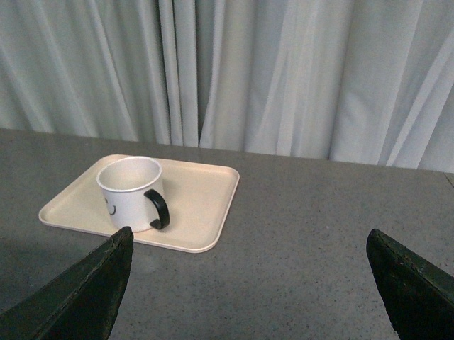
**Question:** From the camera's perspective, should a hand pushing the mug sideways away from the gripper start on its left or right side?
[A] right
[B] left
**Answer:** A

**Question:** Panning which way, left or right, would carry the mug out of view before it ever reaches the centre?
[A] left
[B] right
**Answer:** B

